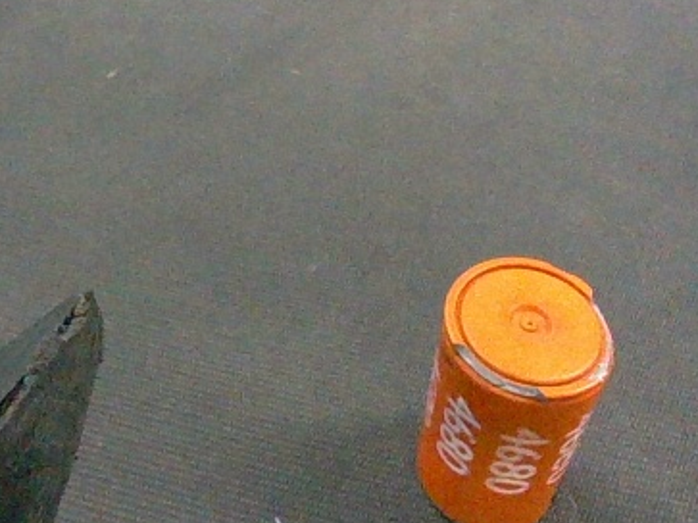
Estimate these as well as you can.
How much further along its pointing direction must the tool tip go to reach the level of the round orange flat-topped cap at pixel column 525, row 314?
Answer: Approx. 8 centimeters
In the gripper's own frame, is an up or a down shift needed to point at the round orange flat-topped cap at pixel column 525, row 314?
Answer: Down
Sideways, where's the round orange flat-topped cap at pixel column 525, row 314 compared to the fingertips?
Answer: 5 centimeters to the right
